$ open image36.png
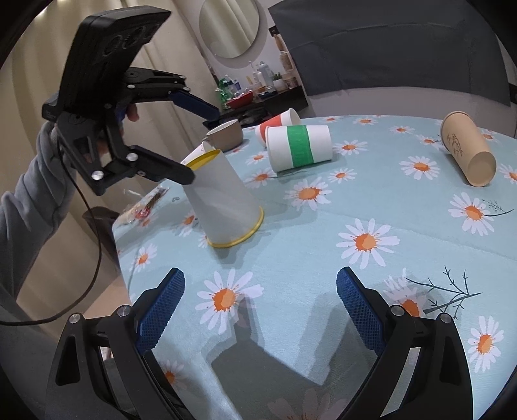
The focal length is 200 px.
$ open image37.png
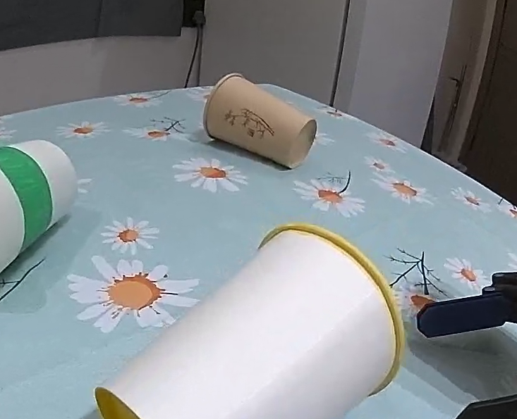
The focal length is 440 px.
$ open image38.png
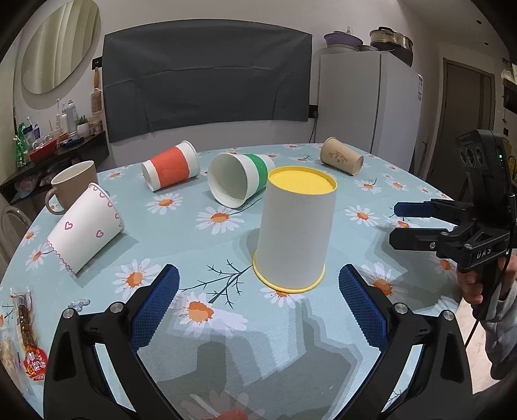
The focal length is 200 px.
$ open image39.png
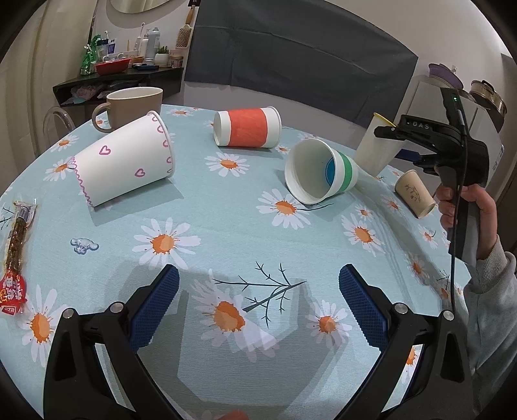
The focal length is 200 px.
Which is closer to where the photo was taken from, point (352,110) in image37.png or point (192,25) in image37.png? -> point (352,110) in image37.png
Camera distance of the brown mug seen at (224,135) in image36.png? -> 50.1 cm
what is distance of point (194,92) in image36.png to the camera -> 115.2 cm
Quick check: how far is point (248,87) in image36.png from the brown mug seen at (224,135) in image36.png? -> 89.0 cm
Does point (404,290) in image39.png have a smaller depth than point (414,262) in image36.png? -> no
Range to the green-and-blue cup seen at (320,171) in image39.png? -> 23.7 cm
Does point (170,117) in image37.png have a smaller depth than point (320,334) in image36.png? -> no
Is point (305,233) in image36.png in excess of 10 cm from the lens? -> yes
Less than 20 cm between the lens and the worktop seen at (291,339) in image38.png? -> yes
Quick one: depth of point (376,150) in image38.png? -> 81.2 cm
